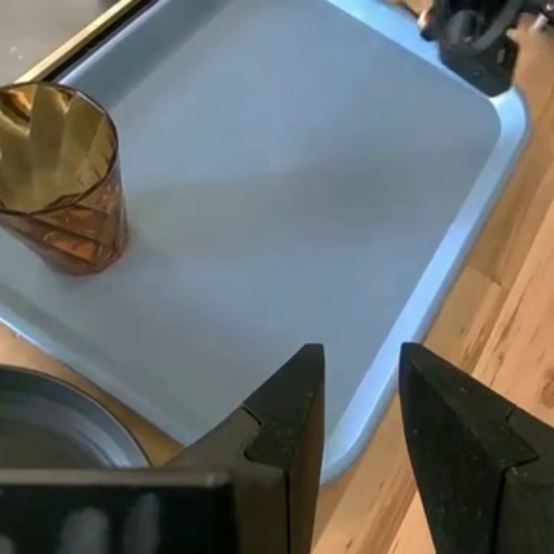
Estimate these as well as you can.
Prompt: In the camera's view, which way, left or right, should the amber patterned cup be pushed to move it away from the gripper?
[A] left
[B] right
Response: [A]

Prompt: If a hand at the photo's centre reaches for the amber patterned cup, does it go right or left?
[A] right
[B] left
Response: [B]

